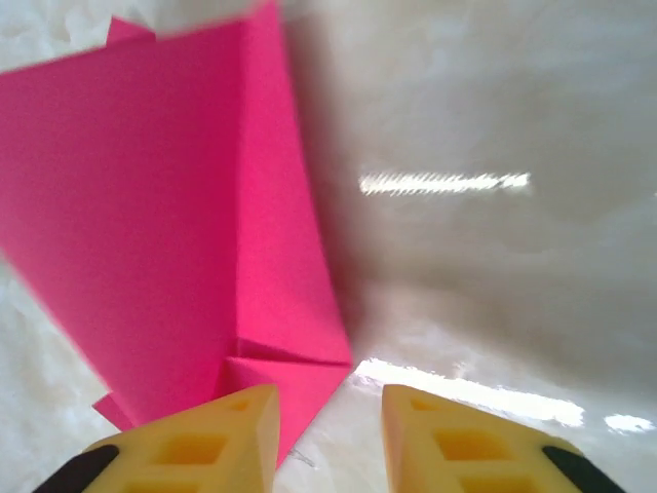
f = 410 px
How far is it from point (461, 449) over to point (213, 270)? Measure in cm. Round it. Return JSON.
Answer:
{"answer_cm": 8}
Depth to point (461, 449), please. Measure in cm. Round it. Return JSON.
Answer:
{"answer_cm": 7}
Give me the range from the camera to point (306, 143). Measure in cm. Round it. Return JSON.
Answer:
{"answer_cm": 12}
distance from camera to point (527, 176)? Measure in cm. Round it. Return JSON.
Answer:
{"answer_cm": 9}
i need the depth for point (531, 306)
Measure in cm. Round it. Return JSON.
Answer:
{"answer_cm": 10}
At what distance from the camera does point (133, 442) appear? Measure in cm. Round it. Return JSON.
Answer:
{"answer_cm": 6}
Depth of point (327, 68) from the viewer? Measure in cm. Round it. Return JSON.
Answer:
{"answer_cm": 11}
